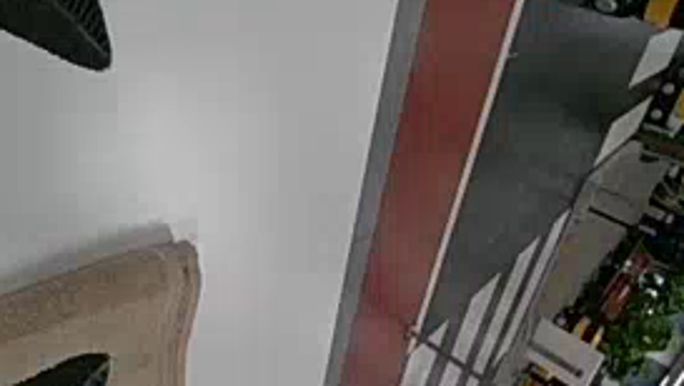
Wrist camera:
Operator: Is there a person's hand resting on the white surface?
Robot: No, there isn't.
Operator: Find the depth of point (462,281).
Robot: 4.14 m.
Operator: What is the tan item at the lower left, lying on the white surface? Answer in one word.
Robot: Cloth
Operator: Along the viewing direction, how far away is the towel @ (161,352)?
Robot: 0.40 m.
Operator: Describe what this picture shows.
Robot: A tilted view of a white surface with a folded tan cloth on it and two dark gripper tips at the left, beside a red strip, a gray floor with white stripes, and a cluttered area with green leaves.
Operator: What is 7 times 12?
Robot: It's 84.
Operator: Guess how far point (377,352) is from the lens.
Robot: 3.40 m.
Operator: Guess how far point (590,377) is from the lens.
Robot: 6.91 m.
